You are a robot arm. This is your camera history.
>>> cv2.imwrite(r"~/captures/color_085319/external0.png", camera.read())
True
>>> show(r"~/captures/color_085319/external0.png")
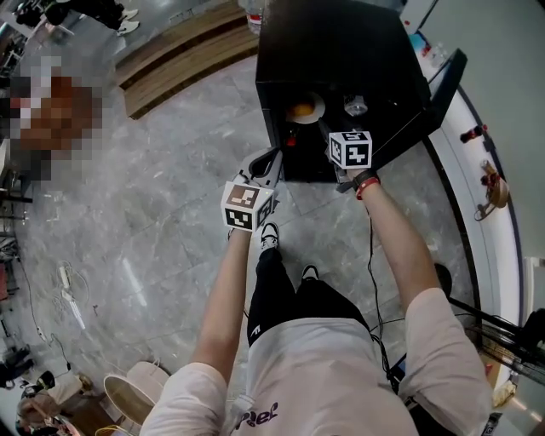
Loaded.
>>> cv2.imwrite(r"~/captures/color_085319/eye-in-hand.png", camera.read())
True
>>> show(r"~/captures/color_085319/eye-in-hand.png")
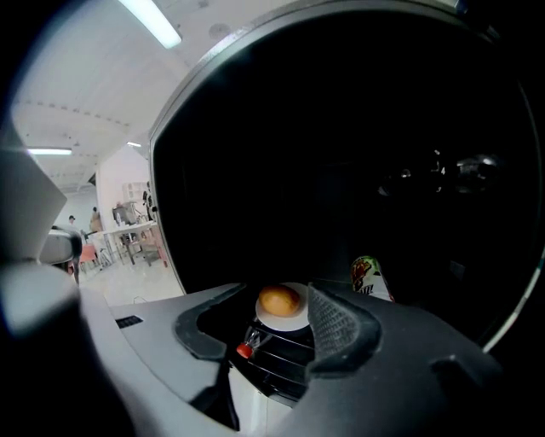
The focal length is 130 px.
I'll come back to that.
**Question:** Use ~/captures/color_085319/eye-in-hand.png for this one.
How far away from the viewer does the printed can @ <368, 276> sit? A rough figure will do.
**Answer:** Roughly 25 centimetres.

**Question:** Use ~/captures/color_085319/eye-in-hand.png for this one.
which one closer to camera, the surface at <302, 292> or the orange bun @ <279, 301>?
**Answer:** The orange bun @ <279, 301>.

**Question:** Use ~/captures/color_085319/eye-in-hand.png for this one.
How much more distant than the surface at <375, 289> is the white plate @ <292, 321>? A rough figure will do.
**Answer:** Roughly 4 centimetres.

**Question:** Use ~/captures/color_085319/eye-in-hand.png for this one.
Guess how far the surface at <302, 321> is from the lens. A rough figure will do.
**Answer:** Roughly 24 centimetres.

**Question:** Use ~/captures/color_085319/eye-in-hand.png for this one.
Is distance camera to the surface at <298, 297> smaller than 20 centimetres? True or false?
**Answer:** False.

